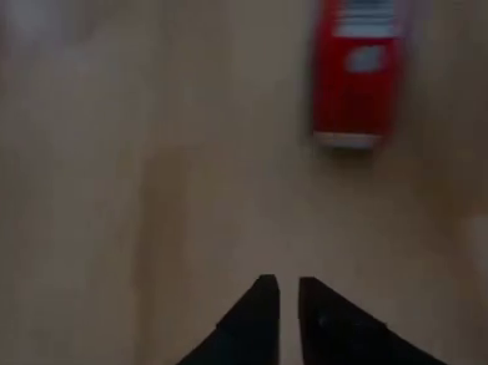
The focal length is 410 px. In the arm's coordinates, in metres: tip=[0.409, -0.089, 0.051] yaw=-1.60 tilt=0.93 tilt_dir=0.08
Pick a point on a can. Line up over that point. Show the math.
Can: at (361, 75)
Going straight down, the gripper lands at: (303, 348)
Offset right in the picture ≈ 0.030 m
Offset up in the picture ≈ 0.089 m
Picture right, in the arm's axes = (cos(yaw), sin(yaw)) = (cos(-1.60), sin(-1.60)) = (-0.029, -1.000)
Picture up, in the arm's axes = (-sin(yaw), cos(yaw)) = (1.000, -0.029)
Move = offset right × picture right + offset up × picture up = 0.030 × (-0.029, -1.000) + 0.089 × (1.000, -0.029) = (0.088, -0.033) m
Target = tip + move = (0.409, -0.089) + (0.088, -0.033) = (0.497, -0.122) m
Length of the move = √(0.088² + (-0.033)²) = 0.094 m
Already lined up (within 0.02 m)? 0.094 ≥ 0.02, so no
